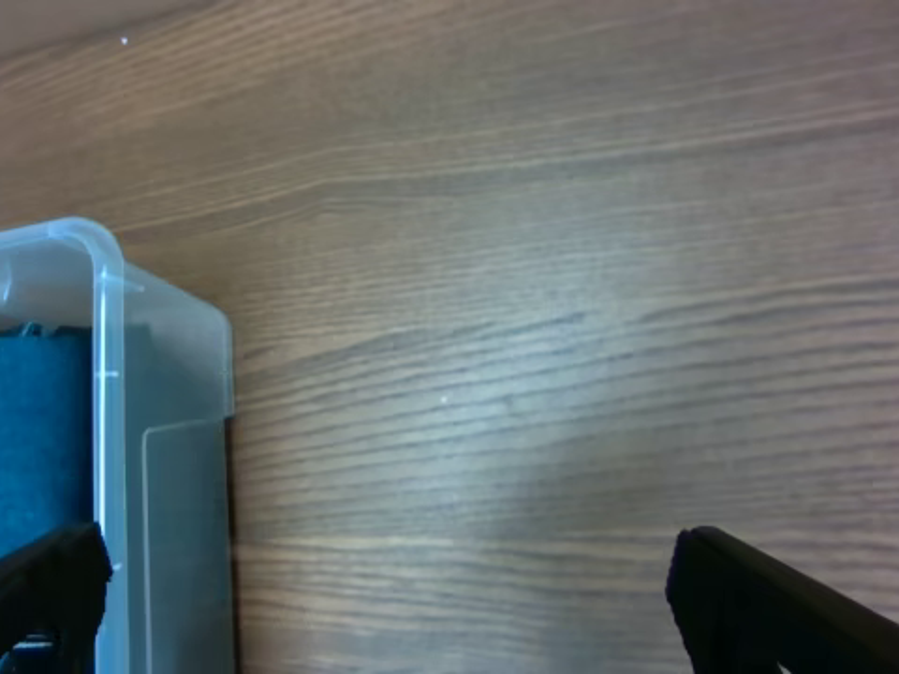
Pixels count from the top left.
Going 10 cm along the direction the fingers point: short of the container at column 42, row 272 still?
Yep
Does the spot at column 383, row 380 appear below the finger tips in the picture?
Nope
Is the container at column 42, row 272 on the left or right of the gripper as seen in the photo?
Left
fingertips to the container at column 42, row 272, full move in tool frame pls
Left by 17.9 cm, down by 2.8 cm and forward by 22.2 cm
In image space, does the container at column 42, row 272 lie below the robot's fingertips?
Nope
